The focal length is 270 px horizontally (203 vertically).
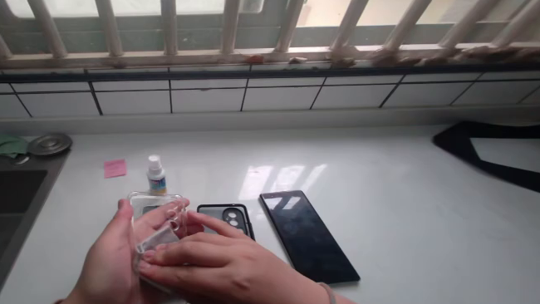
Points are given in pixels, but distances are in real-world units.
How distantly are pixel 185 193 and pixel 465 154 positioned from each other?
58.8cm

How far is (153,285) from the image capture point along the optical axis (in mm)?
245

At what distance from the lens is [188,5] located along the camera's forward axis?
3.269 feet

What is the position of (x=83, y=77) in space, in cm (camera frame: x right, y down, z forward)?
(-32.7, -17.7, 38.9)

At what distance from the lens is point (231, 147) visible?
617mm

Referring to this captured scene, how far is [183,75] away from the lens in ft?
1.489

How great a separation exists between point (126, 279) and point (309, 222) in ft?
0.935

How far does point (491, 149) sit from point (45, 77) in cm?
83.1

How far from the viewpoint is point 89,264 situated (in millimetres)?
225

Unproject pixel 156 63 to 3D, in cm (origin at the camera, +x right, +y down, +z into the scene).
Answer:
(-19.5, -21.0, 42.4)

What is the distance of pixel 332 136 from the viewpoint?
661mm

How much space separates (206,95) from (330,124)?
29.3cm

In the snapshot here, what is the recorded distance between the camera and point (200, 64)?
450 millimetres

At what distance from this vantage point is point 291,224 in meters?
0.446

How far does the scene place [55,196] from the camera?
2.405ft

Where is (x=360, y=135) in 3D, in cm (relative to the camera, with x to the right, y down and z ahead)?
(18.2, -5.3, 67.6)
